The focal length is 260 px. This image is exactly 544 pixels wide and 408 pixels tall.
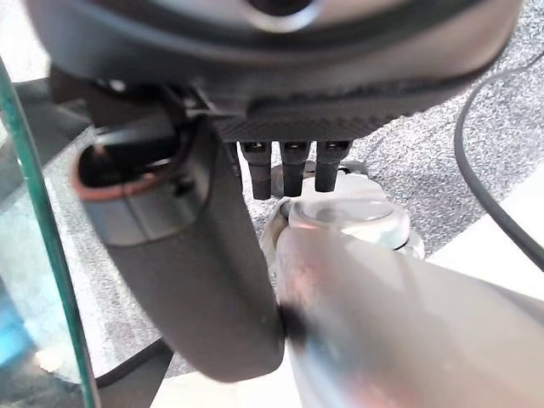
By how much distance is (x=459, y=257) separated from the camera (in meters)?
0.471

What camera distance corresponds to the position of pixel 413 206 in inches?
18.21

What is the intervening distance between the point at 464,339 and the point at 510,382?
0.50 inches

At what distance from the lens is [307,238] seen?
147 millimetres

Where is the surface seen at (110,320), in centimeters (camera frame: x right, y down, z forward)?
(-42.7, 28.8, 68.5)

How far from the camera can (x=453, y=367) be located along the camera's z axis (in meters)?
0.065

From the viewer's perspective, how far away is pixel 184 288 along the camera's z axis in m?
0.060

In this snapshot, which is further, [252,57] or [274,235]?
[274,235]

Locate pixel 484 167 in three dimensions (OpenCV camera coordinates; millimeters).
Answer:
(354, -74, 426)

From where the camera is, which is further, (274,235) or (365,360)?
(274,235)

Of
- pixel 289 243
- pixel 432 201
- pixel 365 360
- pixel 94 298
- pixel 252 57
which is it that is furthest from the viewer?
pixel 94 298

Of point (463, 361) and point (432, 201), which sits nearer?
point (463, 361)

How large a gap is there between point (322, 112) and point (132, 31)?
41 millimetres

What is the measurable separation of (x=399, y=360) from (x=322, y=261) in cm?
4.7

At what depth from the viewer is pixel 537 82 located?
0.384m

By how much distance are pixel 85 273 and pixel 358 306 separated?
2.524ft

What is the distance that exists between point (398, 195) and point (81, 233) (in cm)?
71.1

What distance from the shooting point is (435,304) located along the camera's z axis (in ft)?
0.266

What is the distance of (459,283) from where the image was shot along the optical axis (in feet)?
0.297

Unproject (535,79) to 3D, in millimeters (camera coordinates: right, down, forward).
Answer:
(404, -203, 383)

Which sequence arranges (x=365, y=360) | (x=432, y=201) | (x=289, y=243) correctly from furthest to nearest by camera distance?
(x=432, y=201) → (x=289, y=243) → (x=365, y=360)

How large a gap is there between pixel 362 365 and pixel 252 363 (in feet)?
0.113

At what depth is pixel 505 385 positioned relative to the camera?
0.203 feet
